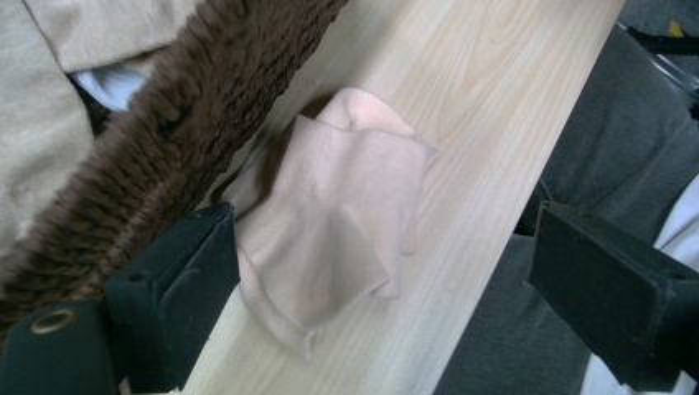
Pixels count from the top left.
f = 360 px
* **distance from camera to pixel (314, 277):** 18.5 centimetres.
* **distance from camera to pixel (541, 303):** 29.3 centimetres.
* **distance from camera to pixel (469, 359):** 27.6 centimetres.
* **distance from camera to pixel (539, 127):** 22.9 centimetres.
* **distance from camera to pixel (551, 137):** 23.0 centimetres.
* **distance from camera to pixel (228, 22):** 8.1 centimetres.
